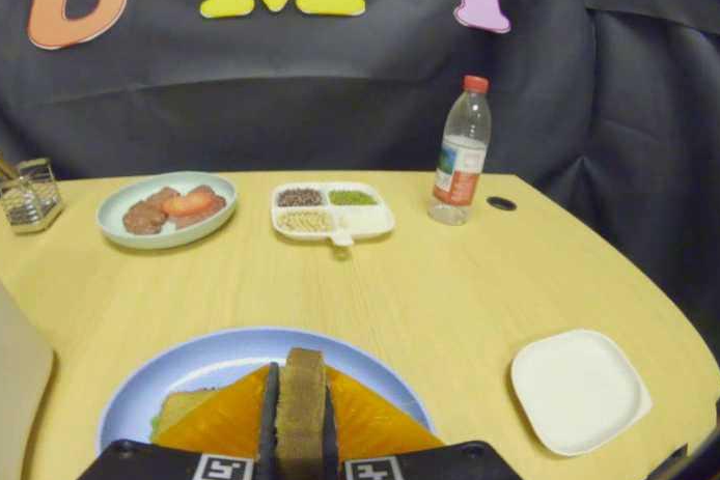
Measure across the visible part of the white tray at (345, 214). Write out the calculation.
Actual span ≈ 16.4 cm
Opposite edges: (271, 214), (392, 214)
Span in pixels = 392 - 271 = 121 px
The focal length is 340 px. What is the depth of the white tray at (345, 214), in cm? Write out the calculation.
Distance = focal length × actual span / span in pixels = 340 × 16.4 / 121 = 46.1 cm
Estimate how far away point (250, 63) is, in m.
0.62
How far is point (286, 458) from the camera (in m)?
0.07
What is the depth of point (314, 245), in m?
0.40
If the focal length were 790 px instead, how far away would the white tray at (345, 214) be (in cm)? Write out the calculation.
Distance = focal length × actual span / span in pixels = 790 × 16.4 / 121 = 107.1 cm
